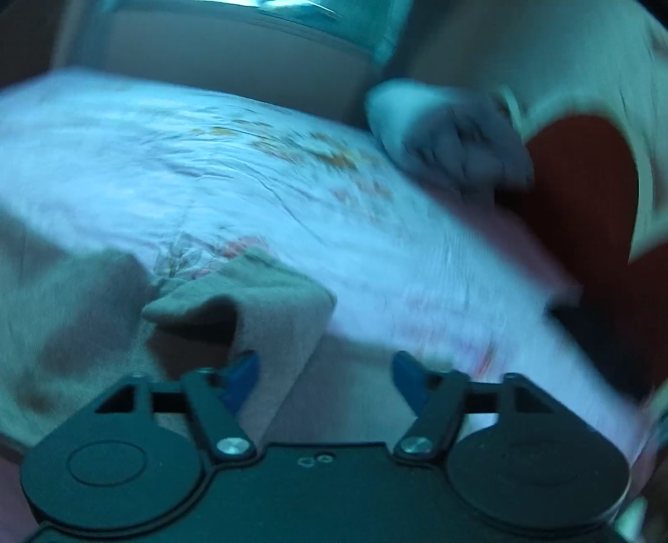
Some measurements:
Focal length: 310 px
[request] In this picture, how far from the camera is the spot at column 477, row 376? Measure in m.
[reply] Somewhere near 0.315 metres.
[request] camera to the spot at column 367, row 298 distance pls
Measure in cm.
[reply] Roughly 32.9 centimetres.
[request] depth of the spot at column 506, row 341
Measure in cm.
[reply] Approximately 39.6 centimetres.
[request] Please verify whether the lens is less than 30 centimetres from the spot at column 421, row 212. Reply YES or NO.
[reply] NO
